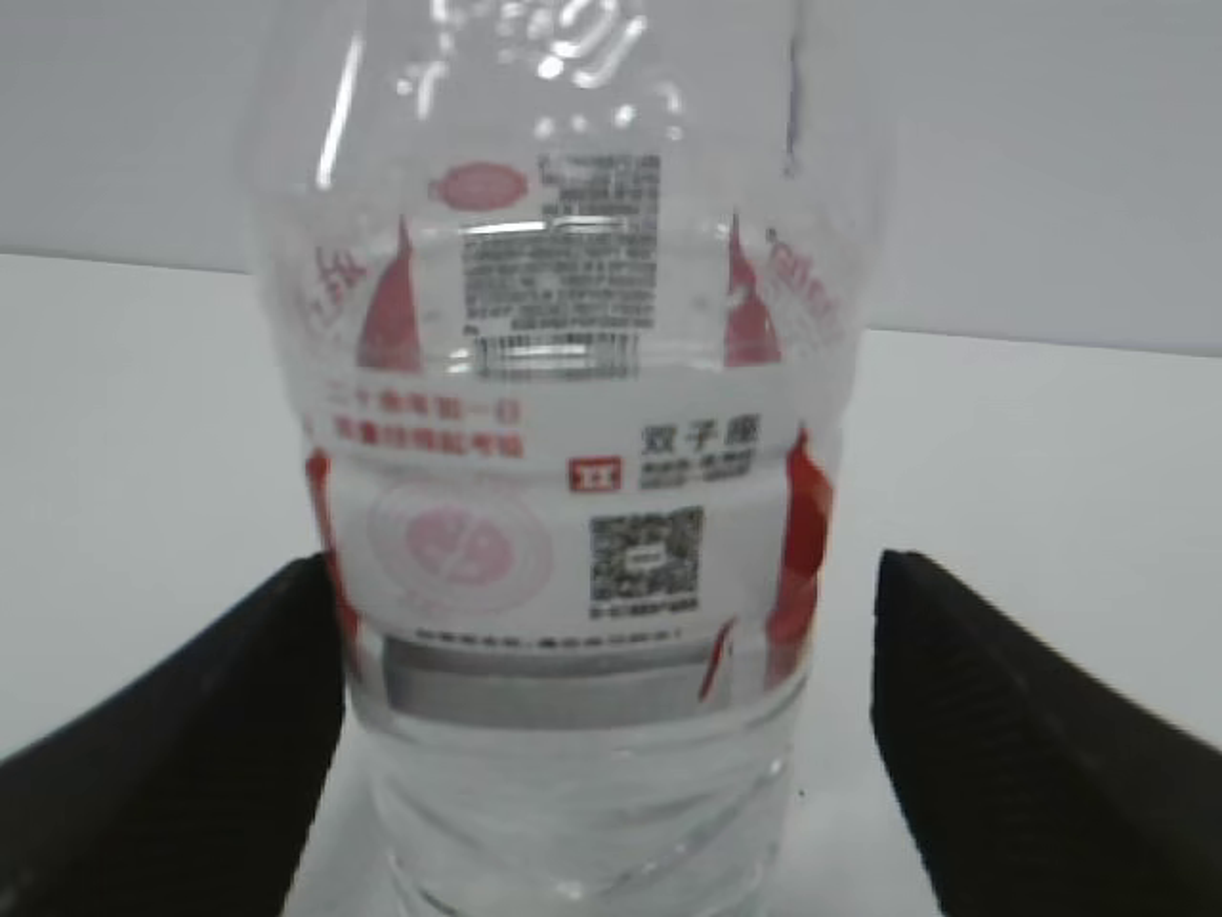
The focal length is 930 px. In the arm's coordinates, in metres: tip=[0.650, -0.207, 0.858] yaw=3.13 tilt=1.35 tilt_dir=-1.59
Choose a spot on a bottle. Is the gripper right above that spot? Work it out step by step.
Bottle: at (566, 234)
Spot straight below the gripper: below the image
Gap right in the image: about -0.008 m
Gap up in the image: about 0.286 m
Image right, in the arm's axes = (cos(yaw), sin(yaw)) = (cos(3.13), sin(3.13)) = (-1.000, 0.012)
Image up, in the arm's axes = (-sin(yaw), cos(yaw)) = (-0.012, -1.000)
Move = gap right * image right + gap up * image up = -0.008 * (-1.000, 0.012) + 0.286 * (-0.012, -1.000) = (0.005, -0.286) m
Target = tip + move = (0.650, -0.207) + (0.005, -0.286) = (0.655, -0.493) m
Length of the move = sqrt(0.005^2 + (-0.286)^2) = 0.286 m
Lined up (within 0.02 m)? 0.286 >= 0.02, so no
